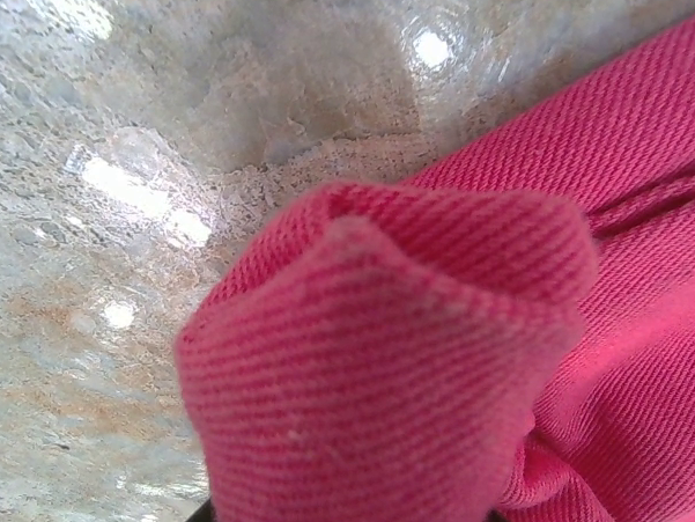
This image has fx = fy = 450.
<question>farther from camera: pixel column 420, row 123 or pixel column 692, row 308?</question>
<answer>My answer is pixel column 692, row 308.</answer>
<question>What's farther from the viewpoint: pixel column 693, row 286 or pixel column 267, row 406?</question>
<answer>That's pixel column 693, row 286.</answer>
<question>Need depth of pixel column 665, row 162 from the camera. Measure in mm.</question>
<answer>That's 80 millimeters.</answer>
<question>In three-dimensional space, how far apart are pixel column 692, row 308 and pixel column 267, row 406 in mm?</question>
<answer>Around 103 millimeters, point to point.</answer>
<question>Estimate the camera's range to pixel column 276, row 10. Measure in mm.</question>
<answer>Maybe 62 millimeters.</answer>
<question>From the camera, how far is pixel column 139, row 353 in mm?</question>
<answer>That's 102 millimeters.</answer>
